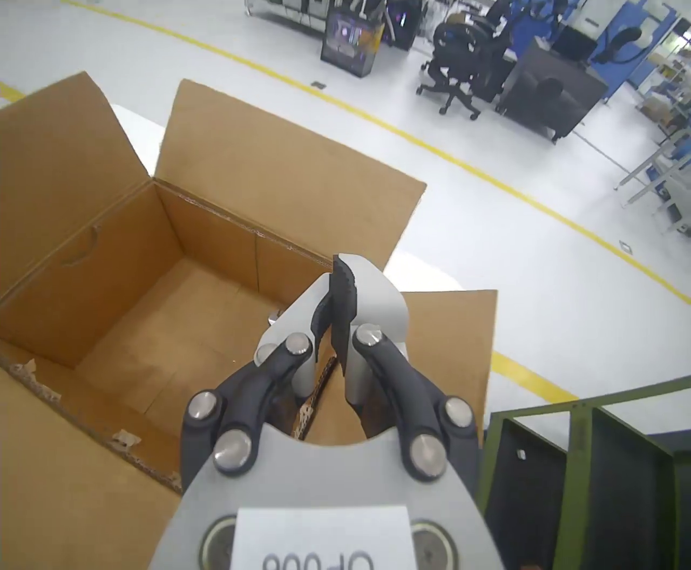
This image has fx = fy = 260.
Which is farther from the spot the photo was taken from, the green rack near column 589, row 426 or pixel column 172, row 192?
The green rack near column 589, row 426
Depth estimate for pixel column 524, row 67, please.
~223.8 centimetres
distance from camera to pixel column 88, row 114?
~23.5 centimetres
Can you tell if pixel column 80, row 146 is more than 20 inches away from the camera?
No
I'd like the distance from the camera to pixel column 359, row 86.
~231.1 centimetres
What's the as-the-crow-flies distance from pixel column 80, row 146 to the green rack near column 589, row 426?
~108.2 centimetres
